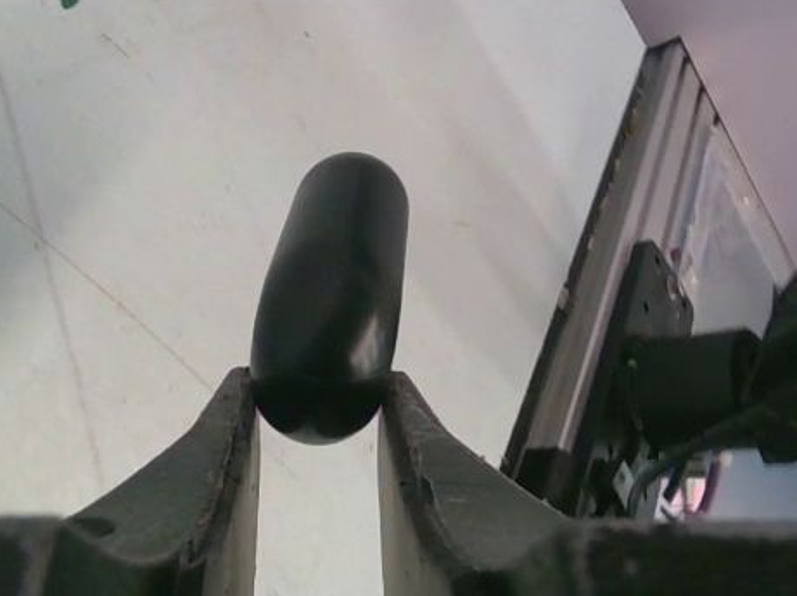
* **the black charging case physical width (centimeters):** 2.4
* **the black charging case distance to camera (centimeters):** 13.0
